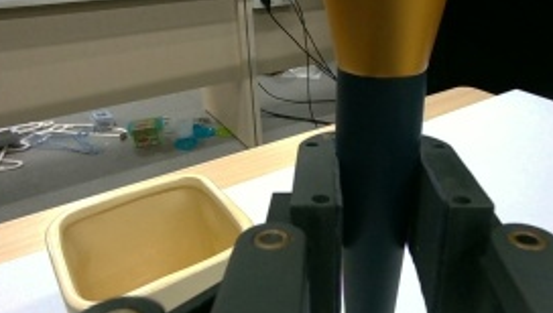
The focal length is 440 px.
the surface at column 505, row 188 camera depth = 0.41 metres
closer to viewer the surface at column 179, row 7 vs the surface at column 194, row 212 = the surface at column 194, row 212
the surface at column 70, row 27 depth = 1.39 metres
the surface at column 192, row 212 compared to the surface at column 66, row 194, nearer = the surface at column 192, row 212
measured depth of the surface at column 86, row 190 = 1.70 metres
